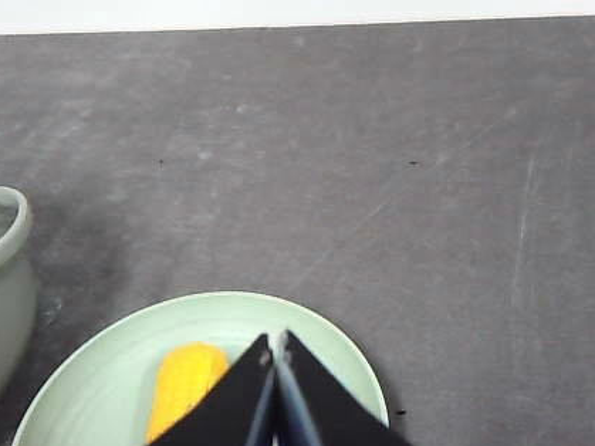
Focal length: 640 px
From where the camera is, is the surface at column 267, row 415 the more distant one compared to the surface at column 484, row 232? Answer yes or no.

no

From where the camera is, is the surface at column 375, row 227 the more distant one compared to the surface at column 308, row 120? Answer yes or no.

no

From where the camera is, is the surface at column 205, row 39 the more distant one compared to the surface at column 102, row 425? Answer yes or no.

yes

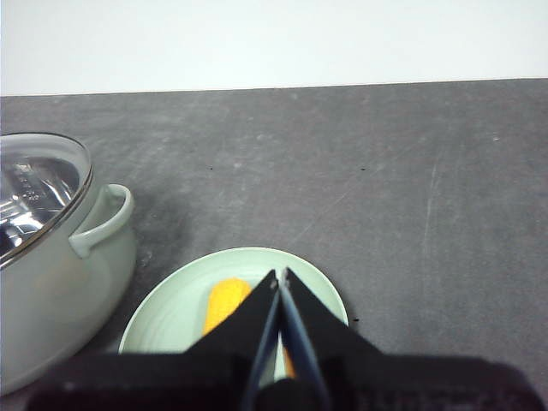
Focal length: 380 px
From where the camera is, is the surface at column 254, row 366 the more distant one compared to the surface at column 324, row 243? Answer yes or no.

no

From where the camera is, is the surface at column 30, row 44 the more distant one compared to the surface at column 518, row 246? Answer yes or no.

yes

From where the camera is, is the surface at column 441, row 142 the more distant one compared to the surface at column 368, row 97? Answer yes or no.

no

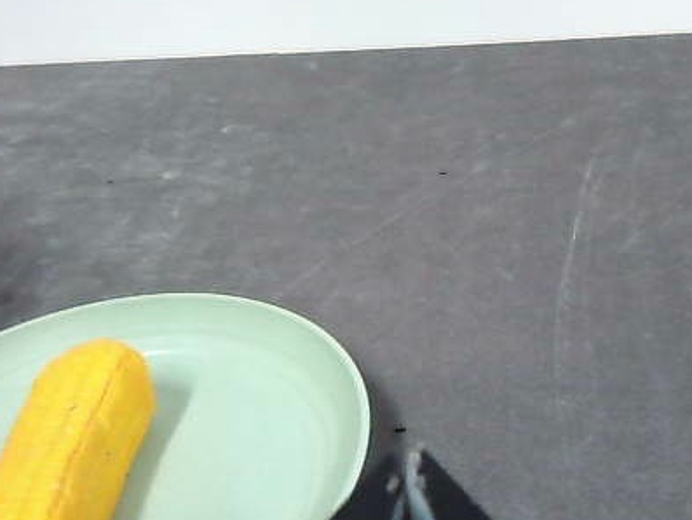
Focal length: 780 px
From where the camera is, is the surface at column 347, row 257 the more distant one compared to the surface at column 255, row 4? Answer yes or no.

no

From where the camera is, is the surface at column 152, row 130 the more distant one compared to the surface at column 372, row 505? Answer yes or no.

yes

From where the camera is, is the surface at column 112, row 210 the more distant one compared to the surface at column 387, row 276? Answer yes or no.

yes

